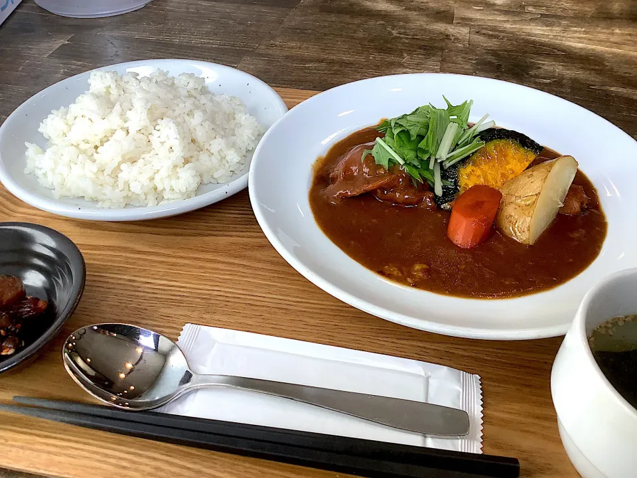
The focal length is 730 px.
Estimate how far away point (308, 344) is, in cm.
33.5
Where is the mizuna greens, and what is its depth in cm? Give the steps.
Location: (428, 141)
Edges: (363, 159), (494, 123)
Apparent size = sqrt((494 - 363)**2 + (159 - 123)**2) = 136 px
Real size ~ 7.5 cm
Distance from the camera = focal length * real size / apparent size = 730 * 7.5 / 136 = 40.3 cm
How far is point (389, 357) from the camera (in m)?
0.33
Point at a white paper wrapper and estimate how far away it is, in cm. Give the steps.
Location: (321, 374)
Edges: (191, 366), (480, 409)
Apparent size = sqrt((480 - 191)**2 + (409 - 366)**2) = 292 px
Real size ~ 12.7 cm
Distance from the camera = focal length * real size / apparent size = 730 * 12.7 / 292 = 31.8 cm
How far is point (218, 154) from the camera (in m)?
0.42
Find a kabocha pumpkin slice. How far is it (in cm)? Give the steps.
Location: (489, 164)
Edges: (436, 197), (530, 139)
Apparent size = sqrt((530 - 436)**2 + (197 - 139)**2) = 110 px
Real size ~ 6.1 cm
Distance from the camera = focal length * real size / apparent size = 730 * 6.1 / 110 = 40.5 cm
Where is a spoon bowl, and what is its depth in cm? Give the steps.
Location: (126, 364)
Edges: (62, 350), (187, 380)
Apparent size = sqrt((187 - 62)**2 + (380 - 350)**2) = 129 px
Real size ~ 5.6 cm
Distance from the camera = focal length * real size / apparent size = 730 * 5.6 / 129 = 31.7 cm
